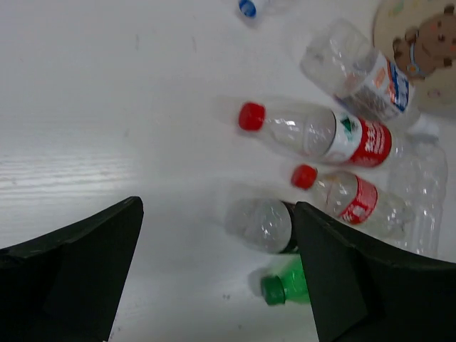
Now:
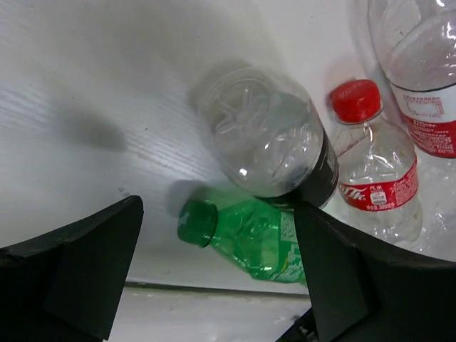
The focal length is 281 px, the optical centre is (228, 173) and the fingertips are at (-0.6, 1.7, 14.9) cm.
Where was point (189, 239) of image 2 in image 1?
[273, 303]
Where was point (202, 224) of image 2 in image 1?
[275, 290]
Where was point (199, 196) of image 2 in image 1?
[266, 275]
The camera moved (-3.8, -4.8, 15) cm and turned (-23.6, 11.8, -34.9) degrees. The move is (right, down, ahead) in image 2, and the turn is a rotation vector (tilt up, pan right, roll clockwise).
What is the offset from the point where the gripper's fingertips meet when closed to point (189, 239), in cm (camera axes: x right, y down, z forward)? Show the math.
Match in image 1: (273, 303)
Lens distortion: small
Without the rotation = (273, 303) rotated by (23.6, -11.8, 34.9) degrees = (173, 171)
Parallax in y = 171 − 239 = -68 px
Pixels from centre = 171 − 173 = -2 px
Depth = (focal length × move down − pixels from centre × move ahead) / parallax = (281 × (-4.8) − (-2) × 15) / (-68) = (-1348.8 − (-30)) / (-68) = -1318.8 / (-68) = 19.4 cm
Right of the camera = (x − centre x) × depth / focal length = (189 − 228) × 19.4 / 281 = -2.7 cm
Down from the camera = (y − centre y) × depth / focal length = (239 − 173) × 19.4 / 281 = 4.6 cm
Offset = (right, down, depth) − fingertips = (-2.7, 4.6, 19.4) − (-0.6, 1.7, 14.9) = (-2.1, 2.9, 4.5) cm
Between the fingers? no
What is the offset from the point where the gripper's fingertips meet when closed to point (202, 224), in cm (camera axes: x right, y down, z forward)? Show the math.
Match in image 1: (275, 290)
Lens distortion: small
Without the rotation = (275, 290) rotated by (23.6, -11.8, 34.9) degrees = (181, 163)
Parallax in y = 163 − 224 = -61 px
Pixels from centre = 163 − 173 = -10 px
Depth = (focal length × move down − pixels from centre × move ahead) / parallax = (281 × (-4.8) − (-10) × 15) / (-61) = (-1348.8 − (-150)) / (-61) = -1198.8 / (-61) = 19.7 cm
Right of the camera = (x − centre x) × depth / focal length = (202 − 228) × 19.7 / 281 = -1.8 cm
Down from the camera = (y − centre y) × depth / focal length = (224 − 173) × 19.7 / 281 = 3.6 cm
Offset = (right, down, depth) − fingertips = (-1.8, 3.6, 19.7) − (-0.6, 1.7, 14.9) = (-1.2, 1.9, 4.8) cm
Between the fingers? no
